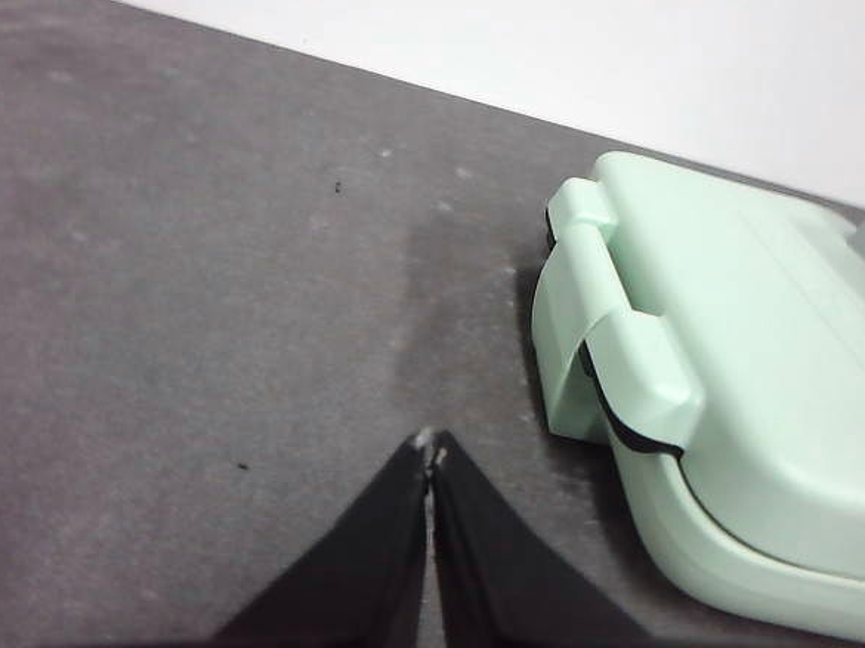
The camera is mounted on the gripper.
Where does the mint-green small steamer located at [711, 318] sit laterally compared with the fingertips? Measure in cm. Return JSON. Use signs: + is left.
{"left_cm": -10.4}
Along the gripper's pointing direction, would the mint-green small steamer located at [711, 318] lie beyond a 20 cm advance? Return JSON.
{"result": false}
